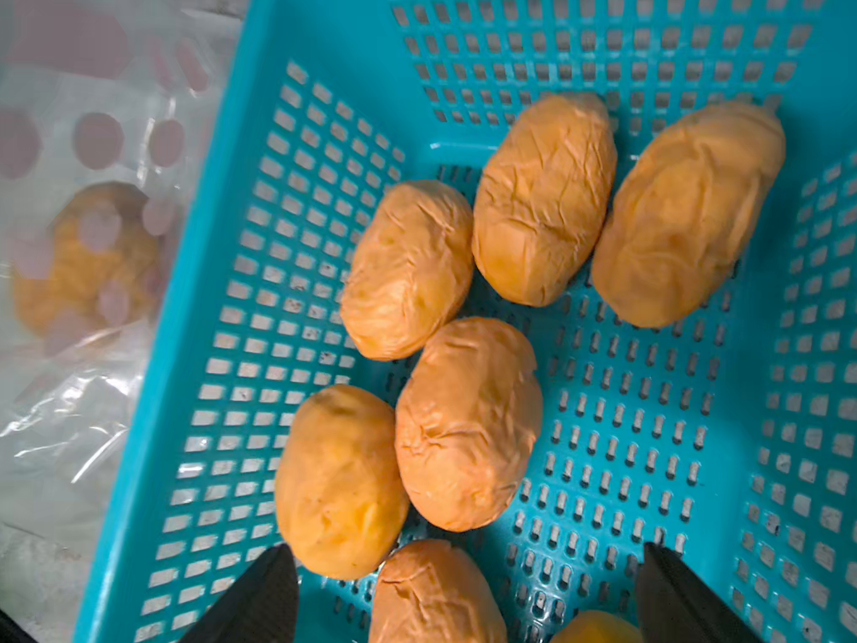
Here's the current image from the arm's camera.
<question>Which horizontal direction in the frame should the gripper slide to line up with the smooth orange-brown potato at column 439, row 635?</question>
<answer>left</answer>
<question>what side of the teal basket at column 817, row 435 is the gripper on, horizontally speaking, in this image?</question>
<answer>left</answer>
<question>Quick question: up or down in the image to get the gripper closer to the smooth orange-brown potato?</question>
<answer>down</answer>
